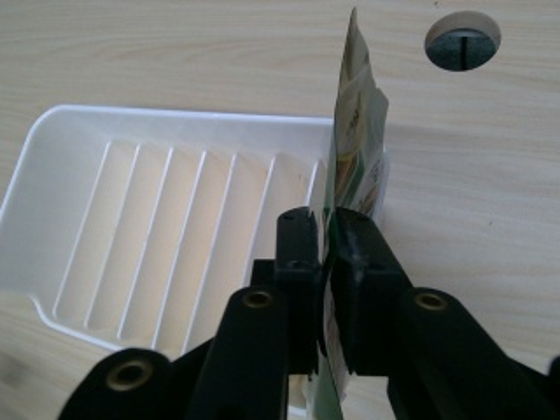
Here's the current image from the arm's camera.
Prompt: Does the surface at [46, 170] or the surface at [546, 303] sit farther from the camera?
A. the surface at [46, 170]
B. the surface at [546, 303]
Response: A. the surface at [46, 170]

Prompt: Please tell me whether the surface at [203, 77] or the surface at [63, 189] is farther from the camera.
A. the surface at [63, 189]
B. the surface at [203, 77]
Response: B. the surface at [203, 77]

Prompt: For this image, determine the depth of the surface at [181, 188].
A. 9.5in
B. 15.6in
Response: A. 9.5in

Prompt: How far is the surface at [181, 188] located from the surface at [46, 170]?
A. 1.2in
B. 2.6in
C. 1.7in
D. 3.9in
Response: D. 3.9in

